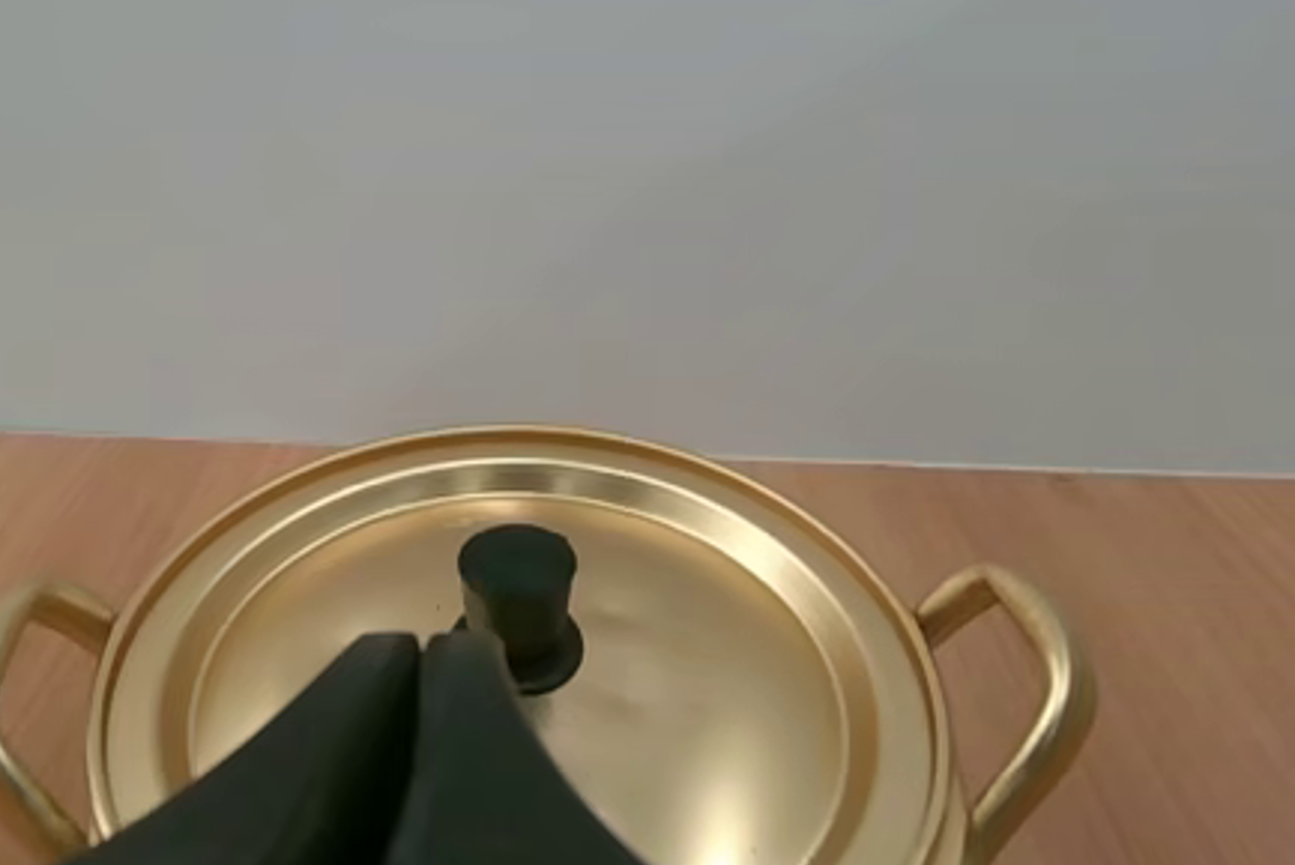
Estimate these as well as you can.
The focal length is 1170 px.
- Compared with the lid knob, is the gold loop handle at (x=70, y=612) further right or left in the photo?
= left
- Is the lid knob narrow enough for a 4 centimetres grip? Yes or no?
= yes
